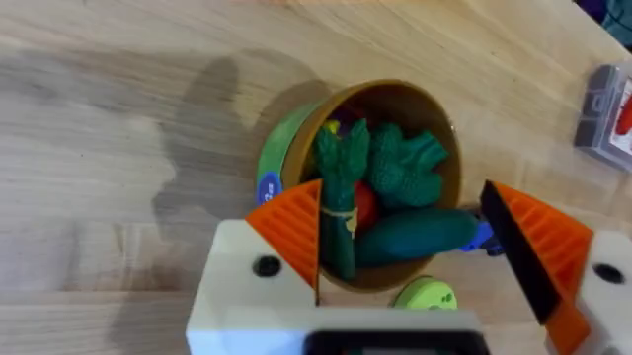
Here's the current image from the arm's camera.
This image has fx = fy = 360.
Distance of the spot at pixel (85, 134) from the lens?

0.228 m

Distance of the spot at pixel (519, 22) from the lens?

0.440 m

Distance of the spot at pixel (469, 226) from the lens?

0.234 m

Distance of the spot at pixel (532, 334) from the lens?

0.549 m

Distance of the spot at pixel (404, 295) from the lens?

0.382 m

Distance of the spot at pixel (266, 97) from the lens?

0.286 m

